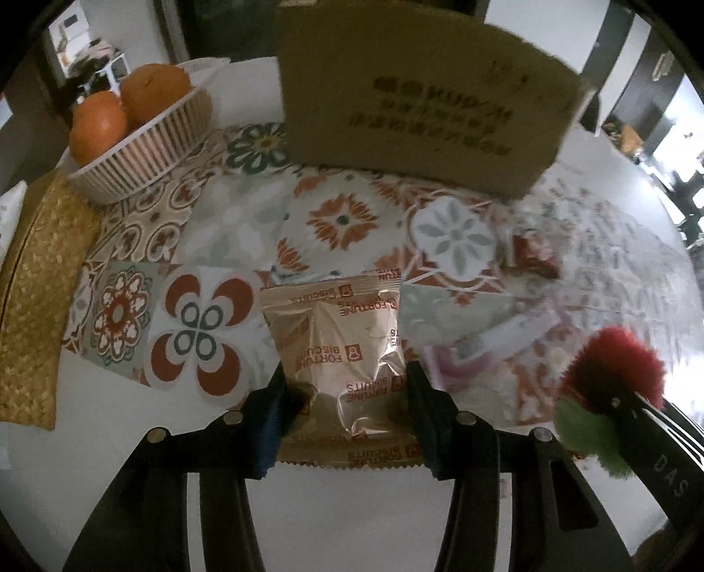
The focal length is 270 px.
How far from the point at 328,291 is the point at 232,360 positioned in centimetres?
9.5

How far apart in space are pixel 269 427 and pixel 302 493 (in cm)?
9.8

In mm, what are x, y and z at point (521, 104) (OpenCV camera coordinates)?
(123, -139, 125)

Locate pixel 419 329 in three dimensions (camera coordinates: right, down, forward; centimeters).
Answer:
(4.7, 2.0, 17.4)

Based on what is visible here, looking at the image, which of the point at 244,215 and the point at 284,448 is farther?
the point at 244,215

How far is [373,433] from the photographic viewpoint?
9.2 cm

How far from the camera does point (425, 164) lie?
0.671 feet

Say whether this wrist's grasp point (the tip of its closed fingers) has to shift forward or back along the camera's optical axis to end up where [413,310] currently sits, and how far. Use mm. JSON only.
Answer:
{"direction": "forward", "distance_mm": 48}

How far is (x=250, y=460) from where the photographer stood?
0.204 ft

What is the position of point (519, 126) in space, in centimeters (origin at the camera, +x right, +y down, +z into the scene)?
(12.9, -13.1, 14.2)

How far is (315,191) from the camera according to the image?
21.5 centimetres

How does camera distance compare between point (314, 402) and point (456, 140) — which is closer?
point (314, 402)

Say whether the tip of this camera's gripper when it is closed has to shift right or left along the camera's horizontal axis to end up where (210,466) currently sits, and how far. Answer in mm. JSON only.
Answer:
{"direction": "left", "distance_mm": 36}

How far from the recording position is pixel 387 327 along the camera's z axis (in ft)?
0.359

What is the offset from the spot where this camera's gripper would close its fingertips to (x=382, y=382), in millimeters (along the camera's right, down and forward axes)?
(13, -3, -31)

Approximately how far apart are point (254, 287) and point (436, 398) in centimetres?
14.1

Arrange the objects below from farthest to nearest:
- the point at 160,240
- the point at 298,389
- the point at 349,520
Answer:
the point at 160,240, the point at 349,520, the point at 298,389

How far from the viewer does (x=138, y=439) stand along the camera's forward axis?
135 mm

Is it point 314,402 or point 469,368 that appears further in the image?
point 469,368

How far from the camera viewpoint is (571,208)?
233 mm

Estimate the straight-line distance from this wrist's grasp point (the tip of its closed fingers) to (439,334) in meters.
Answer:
0.075

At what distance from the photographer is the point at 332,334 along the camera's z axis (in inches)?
4.05

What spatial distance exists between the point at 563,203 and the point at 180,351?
1.358ft

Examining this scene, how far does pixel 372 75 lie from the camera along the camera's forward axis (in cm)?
13.3

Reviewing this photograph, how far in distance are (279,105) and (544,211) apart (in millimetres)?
339

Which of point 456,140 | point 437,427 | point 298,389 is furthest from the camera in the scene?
point 456,140

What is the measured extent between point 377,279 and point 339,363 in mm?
41
